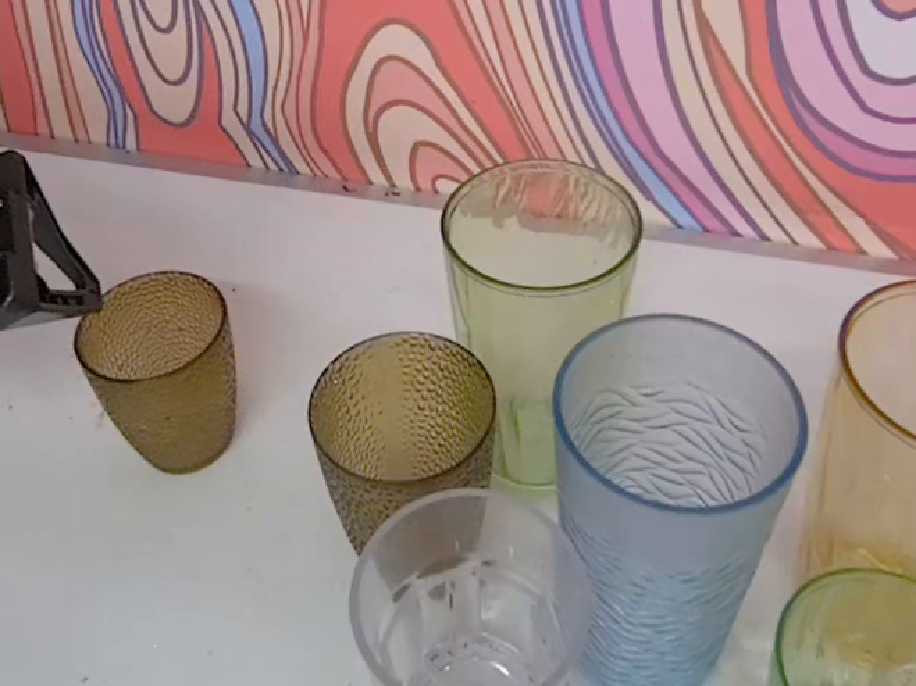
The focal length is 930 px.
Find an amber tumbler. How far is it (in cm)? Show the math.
Pixel: (154, 347)
Edges: (91, 383), (234, 363)
Span in the image = sqrt((234 - 91)**2 + (383 - 363)**2) = 144 px
True span ~ 6.5 cm
Distance = focal length * true span / span in the image = 930 * 6.5 / 144 = 42.0 cm
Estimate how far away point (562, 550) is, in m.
0.34
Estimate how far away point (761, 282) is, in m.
0.56
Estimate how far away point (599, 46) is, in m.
0.57
